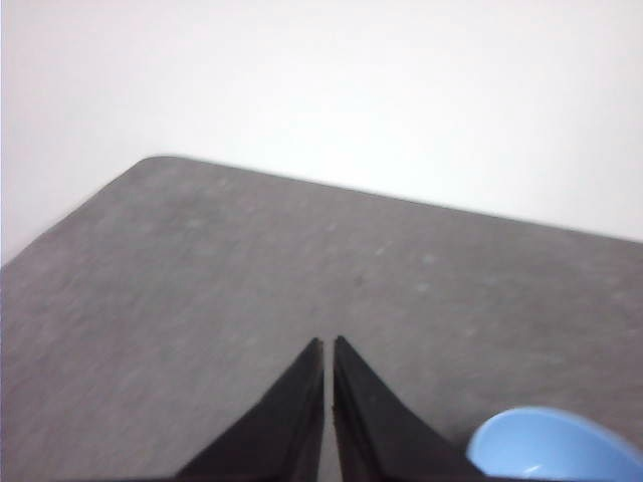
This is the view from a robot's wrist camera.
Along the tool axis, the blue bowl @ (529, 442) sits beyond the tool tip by 14.7cm.
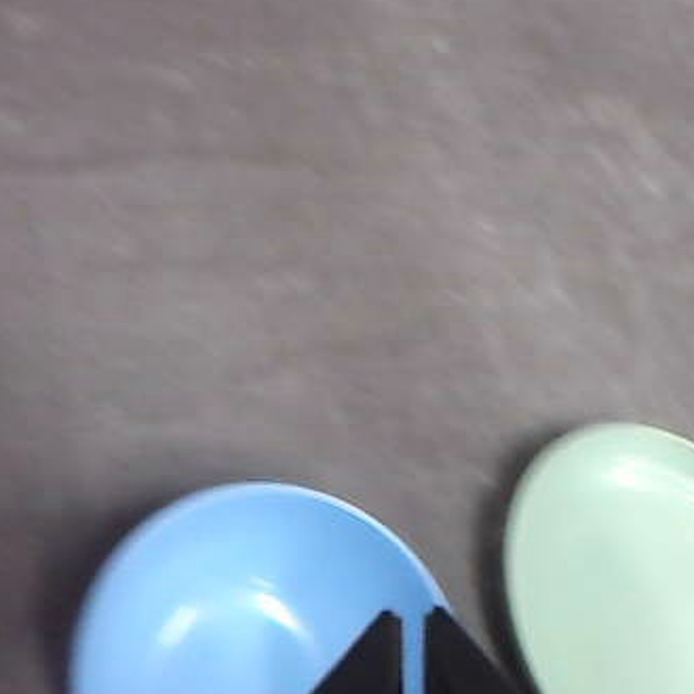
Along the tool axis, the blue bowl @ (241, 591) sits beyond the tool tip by 22.1cm.
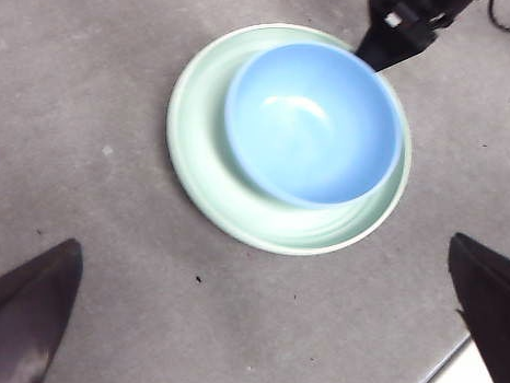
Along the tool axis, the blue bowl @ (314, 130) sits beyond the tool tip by 31.4cm.
